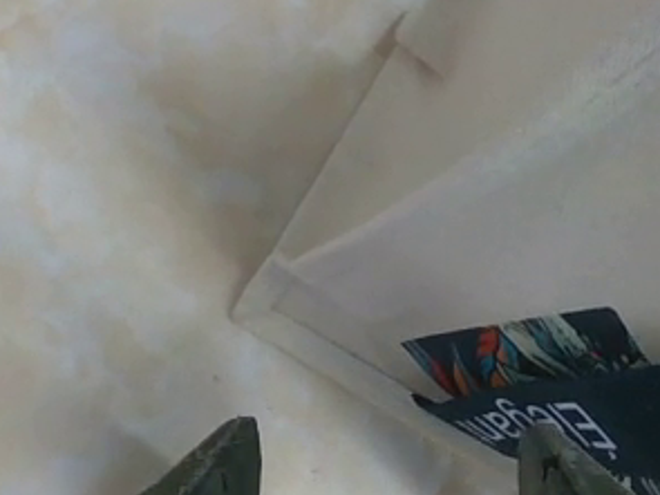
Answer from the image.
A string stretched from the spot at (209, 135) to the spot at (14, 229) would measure 7.8 cm.
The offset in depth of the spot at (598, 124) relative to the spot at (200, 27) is -19.4 cm.
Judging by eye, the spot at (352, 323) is 31.8 cm from the camera.
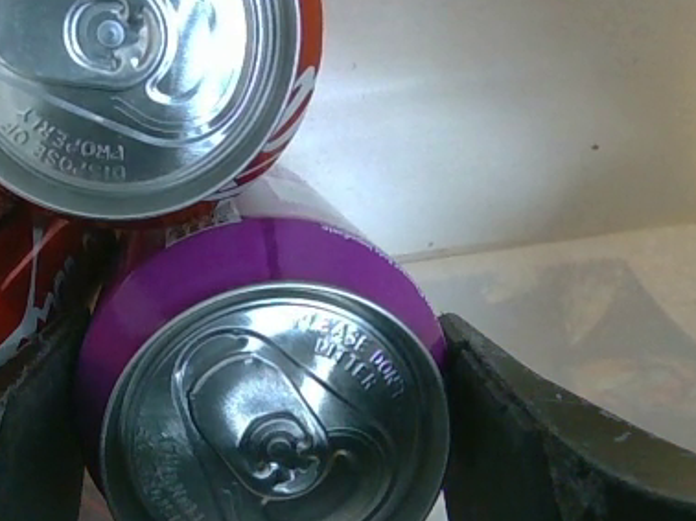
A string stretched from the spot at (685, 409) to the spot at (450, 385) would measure 8.2 cm.
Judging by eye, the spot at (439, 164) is 23.3 cm from the camera.
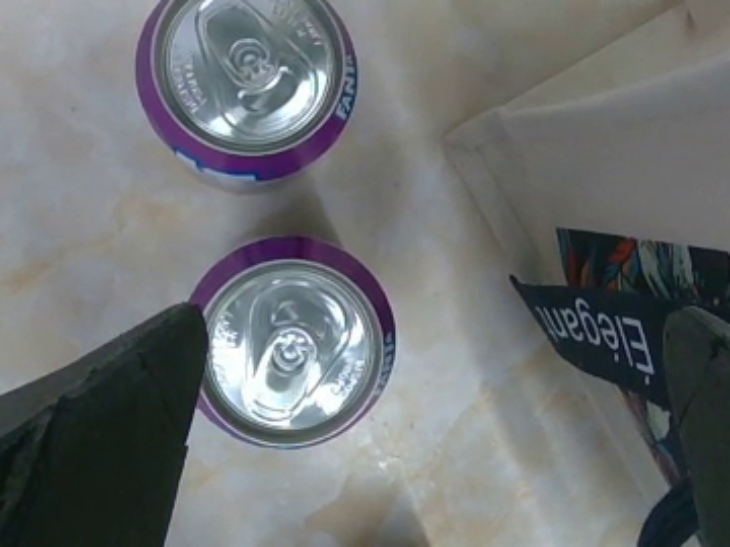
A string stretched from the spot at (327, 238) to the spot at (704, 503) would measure 23.5 cm.
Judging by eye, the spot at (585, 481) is 36.5 cm from the camera.
